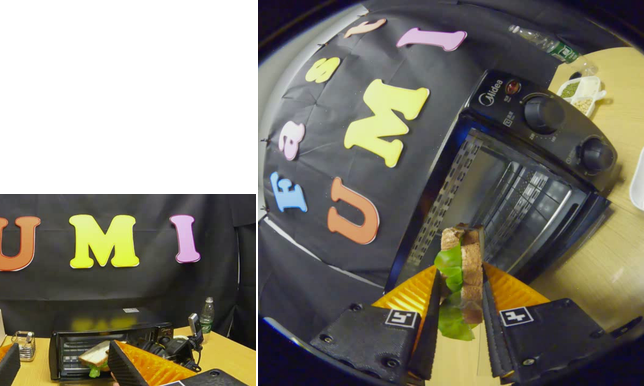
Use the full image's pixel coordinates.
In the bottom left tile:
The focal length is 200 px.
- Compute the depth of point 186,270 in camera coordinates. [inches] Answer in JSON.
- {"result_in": 39.9}
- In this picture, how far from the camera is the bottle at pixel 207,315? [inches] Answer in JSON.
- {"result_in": 26.9}
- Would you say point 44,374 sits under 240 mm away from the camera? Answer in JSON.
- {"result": false}
